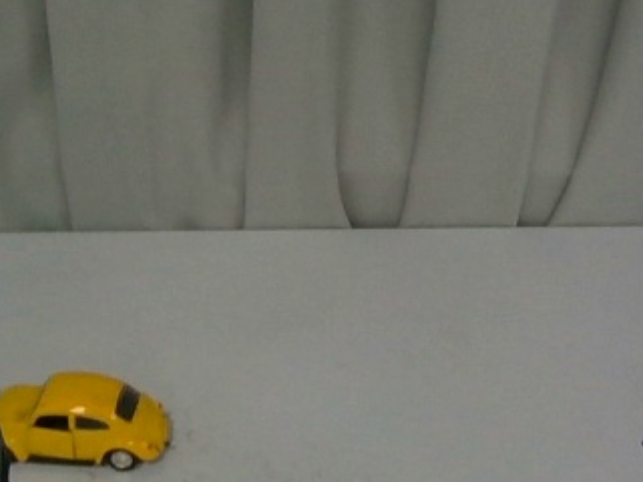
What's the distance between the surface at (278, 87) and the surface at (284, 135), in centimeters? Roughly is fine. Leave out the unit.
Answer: 3
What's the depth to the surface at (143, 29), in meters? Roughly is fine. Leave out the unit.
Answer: 0.52
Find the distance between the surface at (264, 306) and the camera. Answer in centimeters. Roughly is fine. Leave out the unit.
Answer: 60
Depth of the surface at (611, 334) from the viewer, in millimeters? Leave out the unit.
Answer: 604
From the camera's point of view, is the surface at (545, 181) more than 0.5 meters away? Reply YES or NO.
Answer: YES.
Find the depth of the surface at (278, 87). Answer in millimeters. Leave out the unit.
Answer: 554
